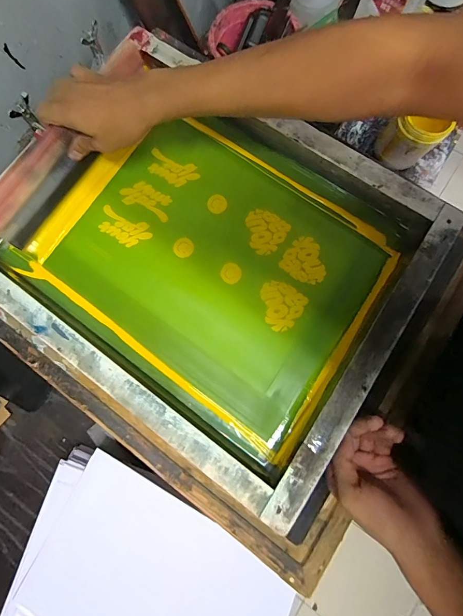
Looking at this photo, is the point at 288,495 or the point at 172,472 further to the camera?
the point at 172,472

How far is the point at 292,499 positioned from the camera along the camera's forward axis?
1.218 feet

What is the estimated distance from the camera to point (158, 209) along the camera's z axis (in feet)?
1.406

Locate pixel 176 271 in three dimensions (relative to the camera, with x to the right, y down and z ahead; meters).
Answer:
(-0.073, -0.051, 0.424)

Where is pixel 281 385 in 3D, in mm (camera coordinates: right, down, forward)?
(58, 87, 419)

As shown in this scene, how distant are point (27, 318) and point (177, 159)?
280mm

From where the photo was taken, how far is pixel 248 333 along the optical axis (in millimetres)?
426

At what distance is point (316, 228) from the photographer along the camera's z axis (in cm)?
43.7

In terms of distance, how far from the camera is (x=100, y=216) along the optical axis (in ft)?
1.386

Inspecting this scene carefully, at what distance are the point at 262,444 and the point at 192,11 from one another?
0.876m

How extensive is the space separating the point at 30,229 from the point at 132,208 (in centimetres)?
13.0

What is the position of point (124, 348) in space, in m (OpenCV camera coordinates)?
(-0.134, 0.046, 0.414)

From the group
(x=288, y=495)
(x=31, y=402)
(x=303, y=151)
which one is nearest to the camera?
(x=288, y=495)

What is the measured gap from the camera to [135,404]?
37.2cm

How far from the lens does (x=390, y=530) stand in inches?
13.96

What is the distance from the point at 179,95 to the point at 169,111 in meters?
0.021

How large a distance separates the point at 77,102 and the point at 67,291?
0.229m

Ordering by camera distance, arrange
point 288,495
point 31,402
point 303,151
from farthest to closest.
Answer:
point 31,402
point 303,151
point 288,495

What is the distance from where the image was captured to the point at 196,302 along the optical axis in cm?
42.2

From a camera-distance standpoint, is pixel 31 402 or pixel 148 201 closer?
pixel 148 201

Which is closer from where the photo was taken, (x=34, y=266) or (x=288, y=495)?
(x=288, y=495)

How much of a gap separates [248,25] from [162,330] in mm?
533

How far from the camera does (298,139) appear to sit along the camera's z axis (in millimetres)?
403
